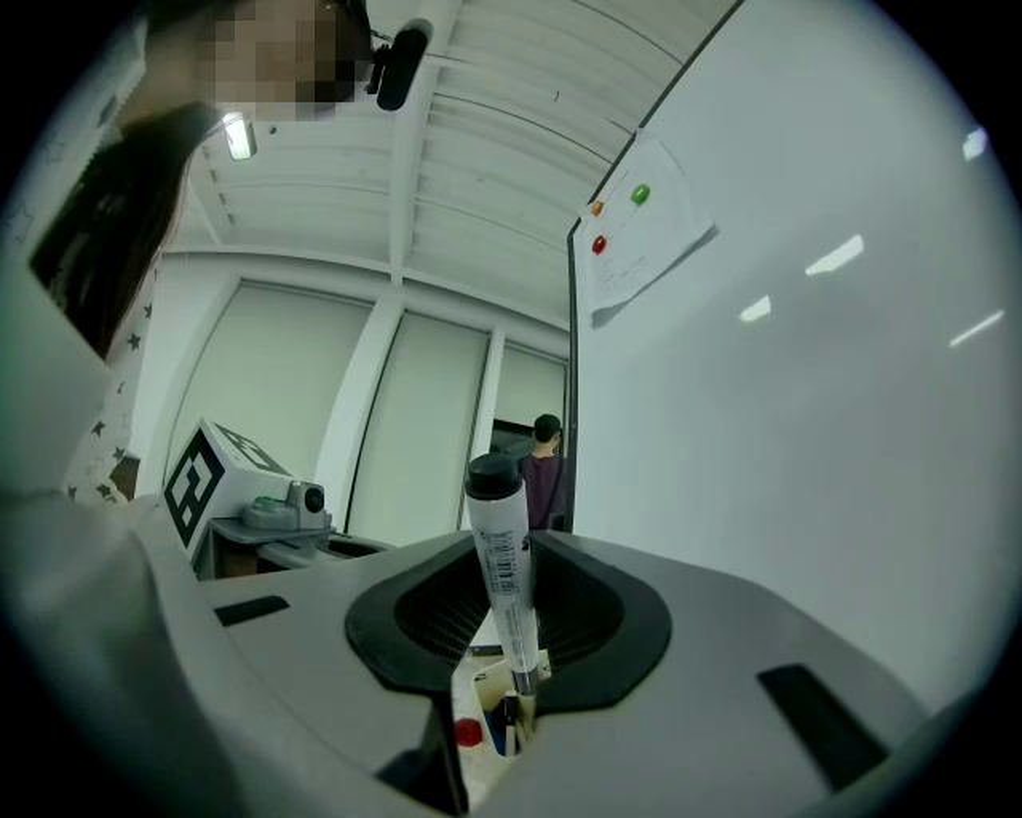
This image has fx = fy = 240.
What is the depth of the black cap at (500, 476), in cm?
7.4
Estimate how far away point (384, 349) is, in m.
1.48
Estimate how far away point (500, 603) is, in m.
0.08
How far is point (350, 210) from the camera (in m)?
1.16
